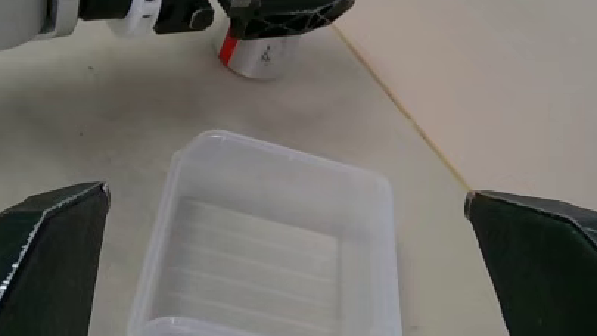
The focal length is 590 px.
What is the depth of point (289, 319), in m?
0.276
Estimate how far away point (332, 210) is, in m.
0.317
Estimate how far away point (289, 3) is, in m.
0.303
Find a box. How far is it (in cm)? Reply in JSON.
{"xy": [269, 266], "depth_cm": 29.3}
